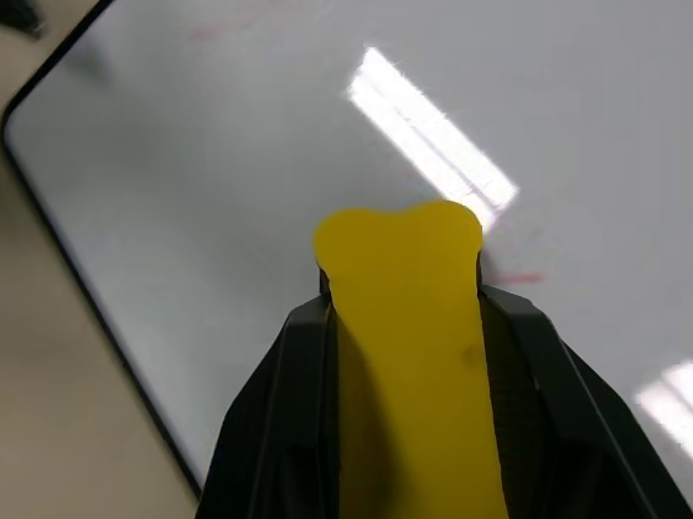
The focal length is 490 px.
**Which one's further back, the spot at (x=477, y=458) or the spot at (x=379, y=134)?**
the spot at (x=379, y=134)

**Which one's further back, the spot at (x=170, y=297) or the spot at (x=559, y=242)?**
the spot at (x=170, y=297)

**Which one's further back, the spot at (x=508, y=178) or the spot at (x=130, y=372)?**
the spot at (x=130, y=372)

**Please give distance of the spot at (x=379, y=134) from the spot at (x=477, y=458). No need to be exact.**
8 centimeters

